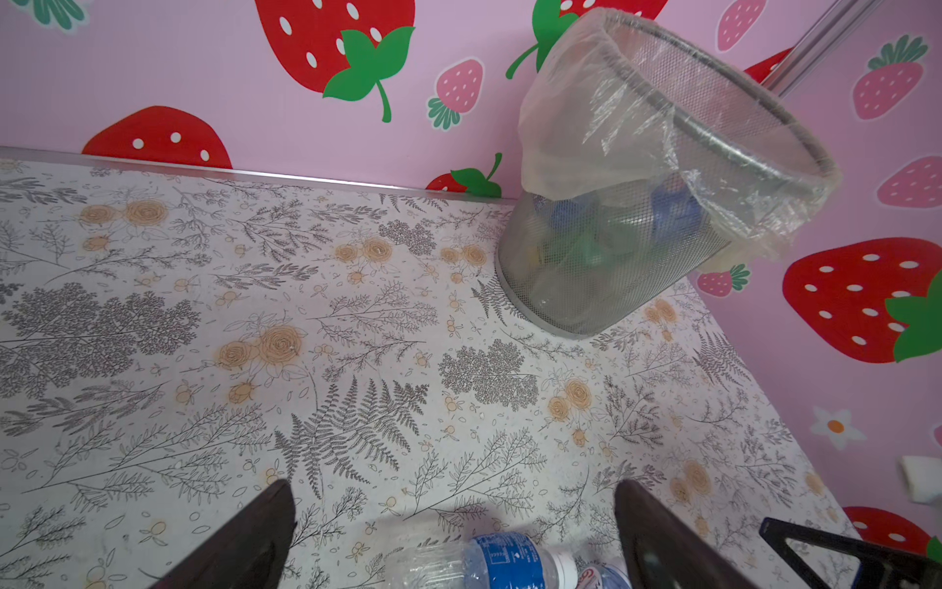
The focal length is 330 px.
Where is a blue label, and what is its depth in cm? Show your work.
Pixel: (515, 567)
Edges: (487, 566), (540, 557)
Apparent size = √((540 − 487)² + (566 − 557)²) = 54 px
Real size ≈ 4.5 cm
Depth = focal length × real size / apparent size = 330 × 4.5 / 54 = 27.5 cm
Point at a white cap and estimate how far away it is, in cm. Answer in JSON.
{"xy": [561, 559], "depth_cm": 28.6}
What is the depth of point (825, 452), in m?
0.529
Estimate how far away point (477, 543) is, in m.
0.275
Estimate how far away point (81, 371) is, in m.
0.287
